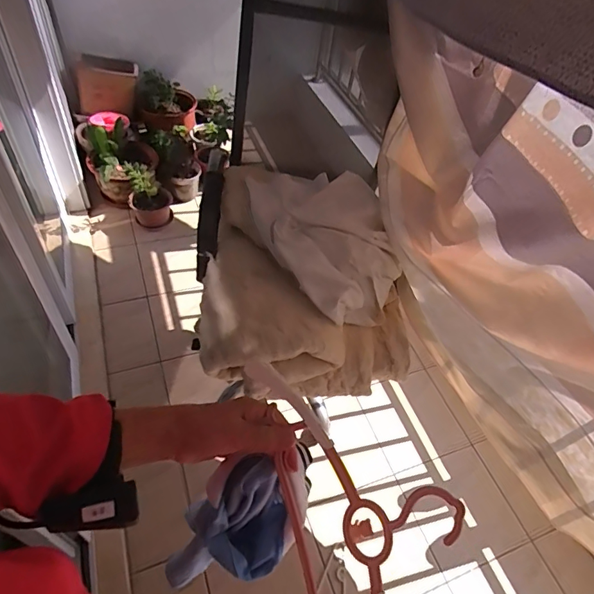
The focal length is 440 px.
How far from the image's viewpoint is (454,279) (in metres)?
0.924

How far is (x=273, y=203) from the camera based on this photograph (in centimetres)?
103.9

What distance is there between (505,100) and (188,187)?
5.386 ft

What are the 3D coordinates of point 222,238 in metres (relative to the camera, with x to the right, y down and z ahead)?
(-0.176, -0.138, 1.051)

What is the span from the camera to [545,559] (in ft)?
4.077

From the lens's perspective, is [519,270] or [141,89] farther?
[141,89]

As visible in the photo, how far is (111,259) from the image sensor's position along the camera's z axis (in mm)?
2005

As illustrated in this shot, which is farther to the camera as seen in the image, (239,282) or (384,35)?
(384,35)

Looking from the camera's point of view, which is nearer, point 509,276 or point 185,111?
point 509,276

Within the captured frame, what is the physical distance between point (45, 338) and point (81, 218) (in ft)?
2.485

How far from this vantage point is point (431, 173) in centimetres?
102.5

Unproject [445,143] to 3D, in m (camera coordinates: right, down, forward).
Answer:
(0.339, -0.350, 1.008)

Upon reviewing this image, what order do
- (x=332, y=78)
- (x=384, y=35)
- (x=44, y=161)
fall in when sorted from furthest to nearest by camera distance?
(x=332, y=78) > (x=44, y=161) > (x=384, y=35)

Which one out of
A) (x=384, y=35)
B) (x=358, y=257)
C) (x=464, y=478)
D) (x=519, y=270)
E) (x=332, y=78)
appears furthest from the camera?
(x=332, y=78)

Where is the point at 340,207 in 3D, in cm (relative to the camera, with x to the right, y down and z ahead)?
(9.6, -19.9, 98.5)

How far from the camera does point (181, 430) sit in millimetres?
409

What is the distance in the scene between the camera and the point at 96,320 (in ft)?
5.712

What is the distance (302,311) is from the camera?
0.912 m

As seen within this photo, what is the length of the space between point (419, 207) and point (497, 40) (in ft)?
1.434

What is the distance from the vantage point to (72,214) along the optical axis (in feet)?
6.960

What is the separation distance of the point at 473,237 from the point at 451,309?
0.571 feet

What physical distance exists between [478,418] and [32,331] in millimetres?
1514

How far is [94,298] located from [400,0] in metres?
1.482
